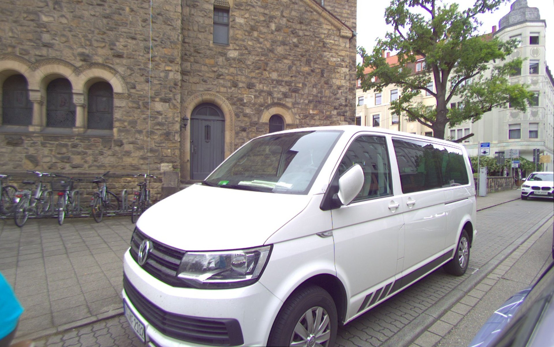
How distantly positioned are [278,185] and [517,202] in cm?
1725

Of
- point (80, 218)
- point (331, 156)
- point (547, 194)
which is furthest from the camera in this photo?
point (547, 194)

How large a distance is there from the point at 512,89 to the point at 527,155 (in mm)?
16612

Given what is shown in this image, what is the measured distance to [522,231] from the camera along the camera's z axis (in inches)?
281

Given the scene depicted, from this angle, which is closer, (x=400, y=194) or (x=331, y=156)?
(x=331, y=156)

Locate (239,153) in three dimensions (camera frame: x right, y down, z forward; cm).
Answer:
(-41, -19, 346)

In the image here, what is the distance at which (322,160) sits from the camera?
7.38ft

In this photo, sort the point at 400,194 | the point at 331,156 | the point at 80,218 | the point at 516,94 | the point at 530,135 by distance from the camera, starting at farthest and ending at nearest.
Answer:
the point at 530,135 > the point at 516,94 > the point at 80,218 > the point at 400,194 > the point at 331,156

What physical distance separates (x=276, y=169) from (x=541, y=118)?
1688 inches

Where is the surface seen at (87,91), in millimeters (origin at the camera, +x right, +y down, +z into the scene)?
(-5554, -2265, 8552)

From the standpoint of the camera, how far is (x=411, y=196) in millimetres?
2974

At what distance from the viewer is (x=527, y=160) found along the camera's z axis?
109ft

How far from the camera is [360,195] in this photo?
119 inches

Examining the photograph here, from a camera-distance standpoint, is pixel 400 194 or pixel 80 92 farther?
pixel 80 92

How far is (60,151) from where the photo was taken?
316 inches

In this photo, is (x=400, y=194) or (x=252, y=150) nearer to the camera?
(x=400, y=194)

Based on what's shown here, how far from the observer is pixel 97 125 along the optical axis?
8632mm

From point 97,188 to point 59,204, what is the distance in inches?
33.5

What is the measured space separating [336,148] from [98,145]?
823 cm

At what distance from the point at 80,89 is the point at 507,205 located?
1729 cm

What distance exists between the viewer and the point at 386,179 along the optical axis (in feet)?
9.33

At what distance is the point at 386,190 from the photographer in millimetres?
2845

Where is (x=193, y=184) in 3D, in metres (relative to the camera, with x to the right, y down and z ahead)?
(-0.86, 0.15, 3.12)
